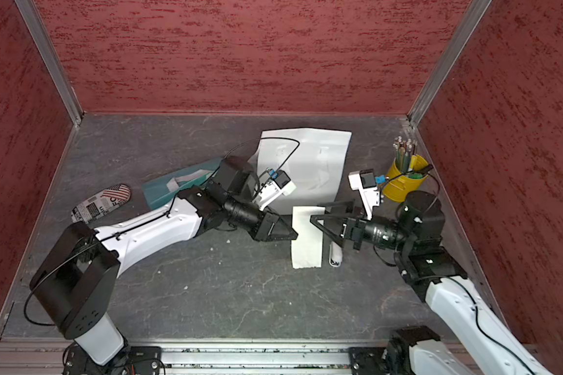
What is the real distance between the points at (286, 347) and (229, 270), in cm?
21.5
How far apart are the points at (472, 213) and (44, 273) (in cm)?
105.7
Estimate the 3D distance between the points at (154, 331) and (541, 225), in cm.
88.4
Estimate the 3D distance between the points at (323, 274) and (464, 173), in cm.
52.6
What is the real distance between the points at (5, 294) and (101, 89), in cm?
65.6
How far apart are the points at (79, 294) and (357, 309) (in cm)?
65.9
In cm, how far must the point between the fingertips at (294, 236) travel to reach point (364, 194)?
17.2
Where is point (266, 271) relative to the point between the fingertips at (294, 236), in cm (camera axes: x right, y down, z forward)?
-4.7, 12.3, 14.3
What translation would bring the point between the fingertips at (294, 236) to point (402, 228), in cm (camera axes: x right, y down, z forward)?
17.5, -4.2, -11.0
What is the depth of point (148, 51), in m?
1.06
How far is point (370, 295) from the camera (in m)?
0.86
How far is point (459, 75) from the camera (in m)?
1.04
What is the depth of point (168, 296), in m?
0.85
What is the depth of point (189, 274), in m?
0.89
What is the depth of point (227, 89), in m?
1.18
